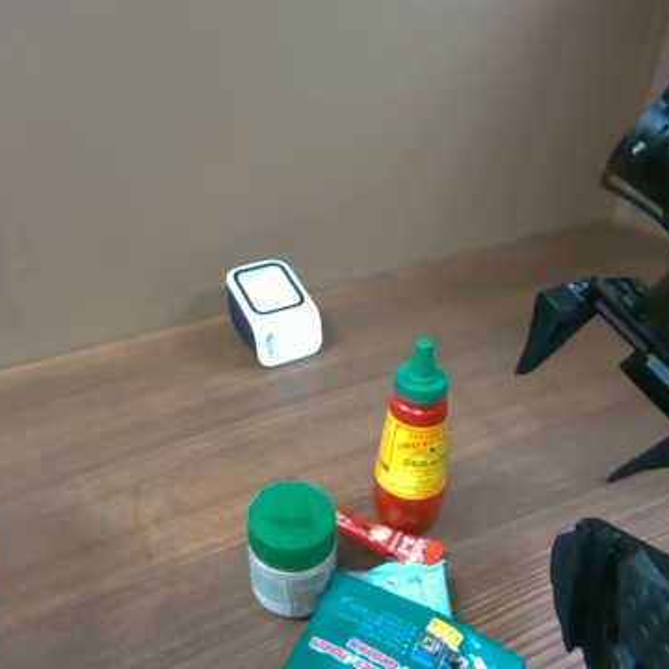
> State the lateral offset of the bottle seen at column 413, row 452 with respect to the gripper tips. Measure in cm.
That's 10.4 centimeters right.
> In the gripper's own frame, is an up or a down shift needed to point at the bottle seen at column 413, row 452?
It's down in the gripper's frame.
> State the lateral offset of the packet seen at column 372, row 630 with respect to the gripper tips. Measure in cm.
That's 6.1 centimeters right.
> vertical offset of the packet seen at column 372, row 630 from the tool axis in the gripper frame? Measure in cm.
Move the gripper 27.5 centimeters down.
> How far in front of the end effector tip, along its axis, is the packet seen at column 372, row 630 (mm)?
Around 198 millimeters forward.
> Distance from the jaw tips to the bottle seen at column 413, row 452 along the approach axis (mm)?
The bottle seen at column 413, row 452: 313 millimeters.
